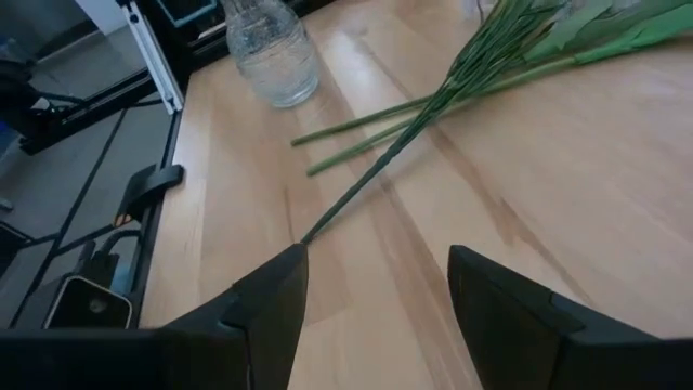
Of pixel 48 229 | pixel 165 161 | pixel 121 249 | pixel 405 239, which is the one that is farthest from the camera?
pixel 48 229

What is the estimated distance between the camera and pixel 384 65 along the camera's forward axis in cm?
32.7

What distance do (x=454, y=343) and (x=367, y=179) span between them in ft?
0.368

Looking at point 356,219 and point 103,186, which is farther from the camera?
point 103,186

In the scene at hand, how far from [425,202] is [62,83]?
16.710 ft

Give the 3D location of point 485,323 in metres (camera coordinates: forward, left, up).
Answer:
(0.083, -0.033, -0.030)

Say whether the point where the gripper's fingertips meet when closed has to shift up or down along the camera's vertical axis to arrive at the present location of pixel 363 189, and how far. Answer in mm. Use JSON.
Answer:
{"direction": "up", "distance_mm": 24}

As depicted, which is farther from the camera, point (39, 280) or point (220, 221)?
point (39, 280)

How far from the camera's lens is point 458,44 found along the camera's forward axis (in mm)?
304

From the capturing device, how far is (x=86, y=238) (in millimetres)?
1992

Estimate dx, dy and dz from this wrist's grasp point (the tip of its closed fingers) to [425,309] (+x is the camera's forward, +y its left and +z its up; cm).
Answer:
(5.4, -2.5, -3.4)

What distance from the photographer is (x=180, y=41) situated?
1.633 ft

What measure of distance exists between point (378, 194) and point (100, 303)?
0.577 ft

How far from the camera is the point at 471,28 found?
315mm

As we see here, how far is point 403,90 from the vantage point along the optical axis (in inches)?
11.36

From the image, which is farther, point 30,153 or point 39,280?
point 39,280

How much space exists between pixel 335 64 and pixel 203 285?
0.254 m

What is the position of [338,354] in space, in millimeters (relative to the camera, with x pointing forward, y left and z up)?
(164, 5, -74)

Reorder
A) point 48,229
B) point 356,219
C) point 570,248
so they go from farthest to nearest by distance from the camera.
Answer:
1. point 48,229
2. point 356,219
3. point 570,248

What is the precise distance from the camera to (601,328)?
6.0 centimetres

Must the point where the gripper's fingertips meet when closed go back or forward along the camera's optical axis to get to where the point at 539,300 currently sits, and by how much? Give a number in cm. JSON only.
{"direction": "back", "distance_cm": 3.8}

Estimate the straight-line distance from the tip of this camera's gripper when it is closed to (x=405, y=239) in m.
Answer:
0.086

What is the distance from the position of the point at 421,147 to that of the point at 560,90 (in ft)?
0.314

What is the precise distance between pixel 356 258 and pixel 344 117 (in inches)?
5.51

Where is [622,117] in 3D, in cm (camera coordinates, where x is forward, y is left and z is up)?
(19.4, -15.3, 4.4)

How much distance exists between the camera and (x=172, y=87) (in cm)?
44.4

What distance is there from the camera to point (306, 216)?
0.760 ft
